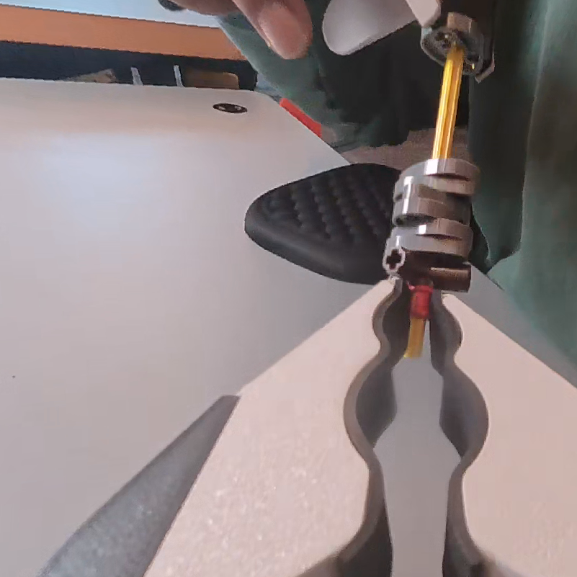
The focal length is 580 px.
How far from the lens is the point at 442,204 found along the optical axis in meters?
0.140

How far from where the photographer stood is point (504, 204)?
0.385 meters

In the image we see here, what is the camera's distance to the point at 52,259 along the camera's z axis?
14.67 inches

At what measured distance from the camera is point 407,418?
10.43 inches

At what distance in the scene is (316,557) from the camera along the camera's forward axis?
6.8cm

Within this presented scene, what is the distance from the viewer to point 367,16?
0.212m

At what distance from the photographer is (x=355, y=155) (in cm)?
57.0

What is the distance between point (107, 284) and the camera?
0.353 metres

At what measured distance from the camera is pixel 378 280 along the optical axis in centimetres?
37.3
